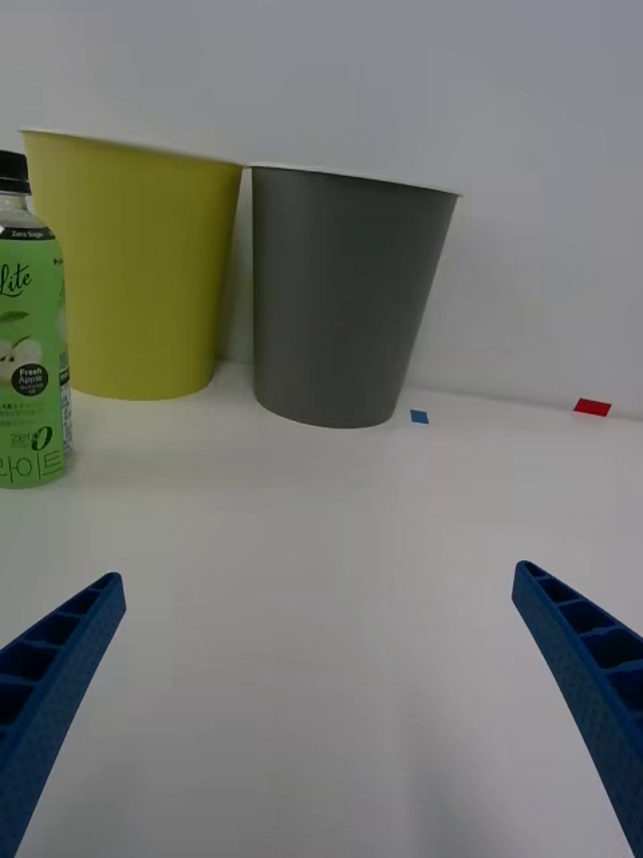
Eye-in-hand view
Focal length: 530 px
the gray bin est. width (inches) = 6.5
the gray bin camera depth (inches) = 18.3
